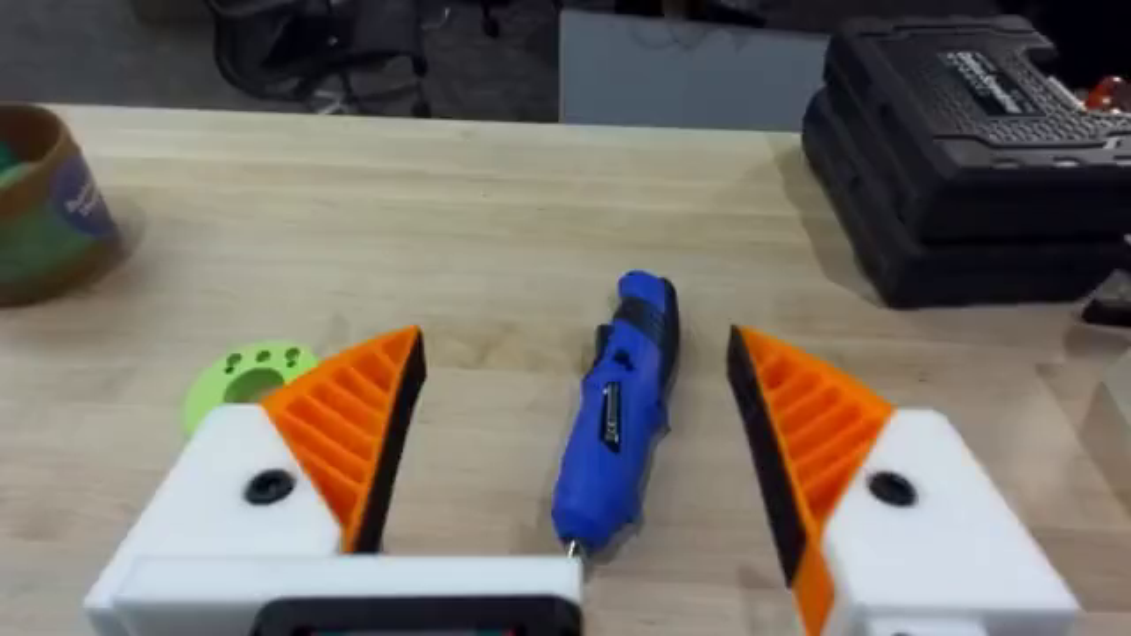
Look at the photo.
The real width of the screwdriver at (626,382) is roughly 0.057 metres.
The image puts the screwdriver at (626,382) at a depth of 0.401 metres.
